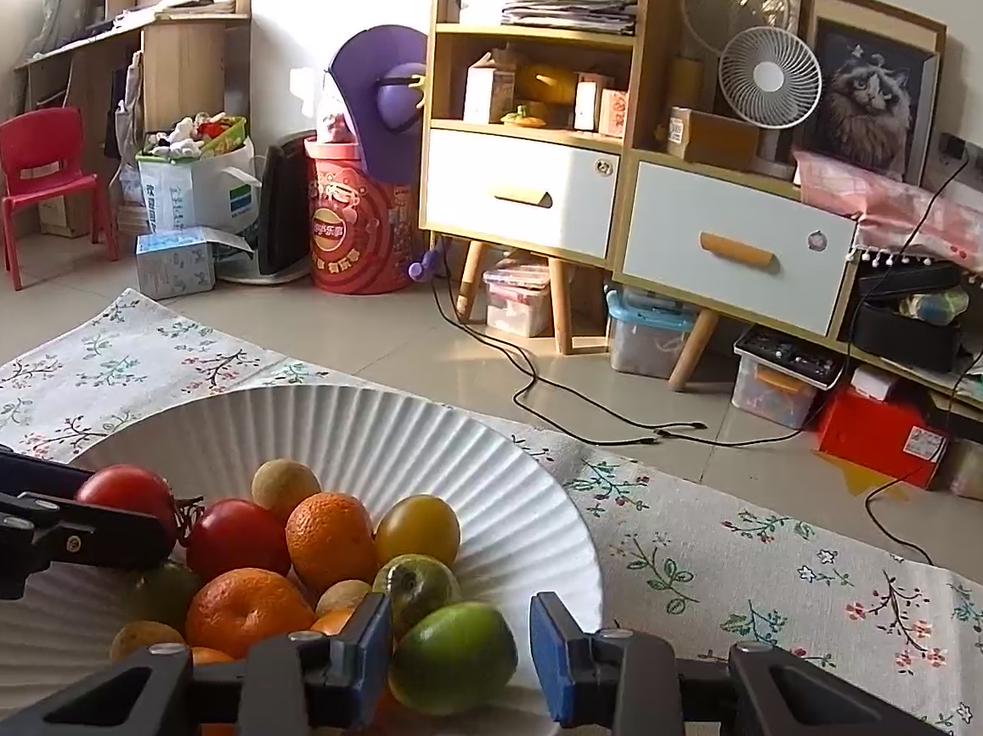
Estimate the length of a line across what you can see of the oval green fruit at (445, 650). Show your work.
Physical size ≈ 2.7 cm
Opposite edges: (428, 614), (472, 707)
Apparent size = sqrt((472 - 428)^2 + (707 - 614)^2) = 103 px
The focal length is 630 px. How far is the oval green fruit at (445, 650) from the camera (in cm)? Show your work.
Depth = focal length * physical size / apparent size = 630 * 2.7 / 103 = 16.5 cm
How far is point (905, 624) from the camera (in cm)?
22.4
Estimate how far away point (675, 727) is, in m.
0.067
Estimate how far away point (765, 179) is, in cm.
82.5
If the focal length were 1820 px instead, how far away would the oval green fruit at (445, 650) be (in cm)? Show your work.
Depth = focal length * physical size / apparent size = 1820 * 2.7 / 103 = 47.7 cm
